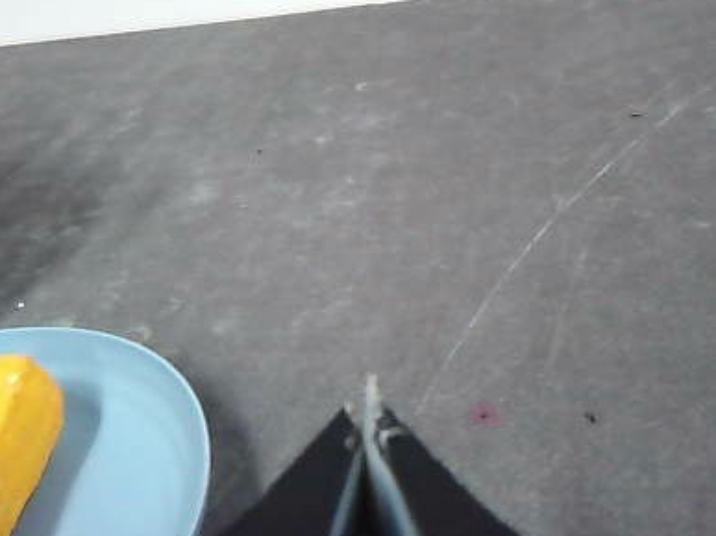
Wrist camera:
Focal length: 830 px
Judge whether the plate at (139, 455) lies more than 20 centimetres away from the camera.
Yes

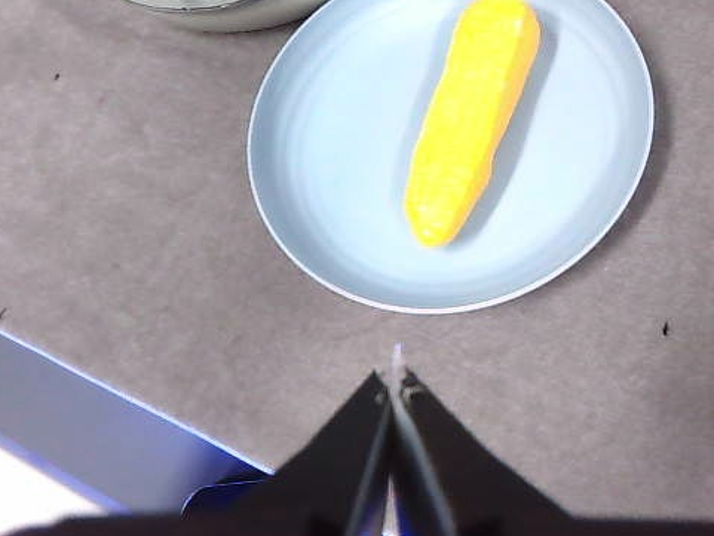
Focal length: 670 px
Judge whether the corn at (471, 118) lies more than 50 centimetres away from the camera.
No

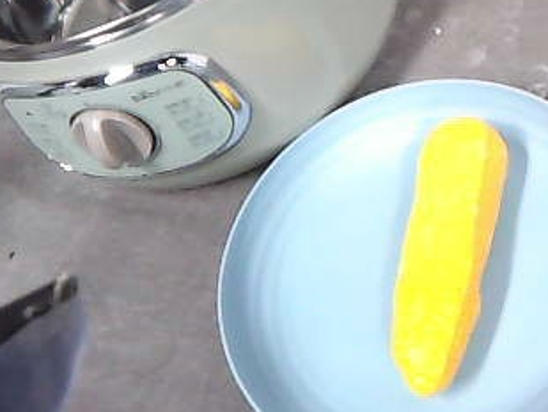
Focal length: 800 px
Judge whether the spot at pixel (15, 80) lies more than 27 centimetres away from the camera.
Yes

